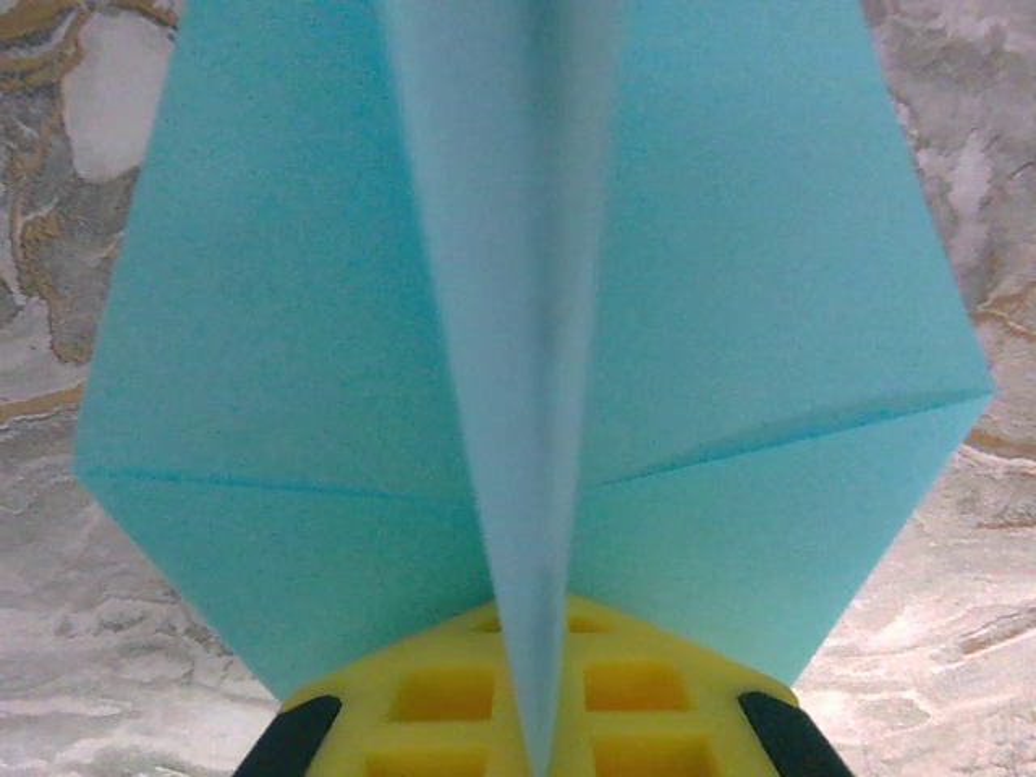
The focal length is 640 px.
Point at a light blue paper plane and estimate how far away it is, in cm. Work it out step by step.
Location: (350, 365)
Edge pixels: (89, 386), (989, 386)
Span in the image = 989 - 89 = 900 px
Real span ≈ 8.7 cm
Depth = focal length × real span / span in the image = 640 × 8.7 / 900 = 6.2 cm
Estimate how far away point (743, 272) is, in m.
0.064
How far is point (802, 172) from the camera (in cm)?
6.7
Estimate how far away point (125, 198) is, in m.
0.078
